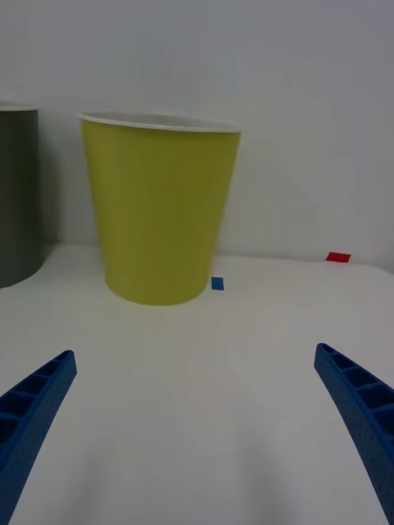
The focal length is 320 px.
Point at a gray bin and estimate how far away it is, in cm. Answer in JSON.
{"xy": [20, 250], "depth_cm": 44.7}
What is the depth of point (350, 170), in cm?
53.5
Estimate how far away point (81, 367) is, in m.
0.332
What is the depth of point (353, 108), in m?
0.487
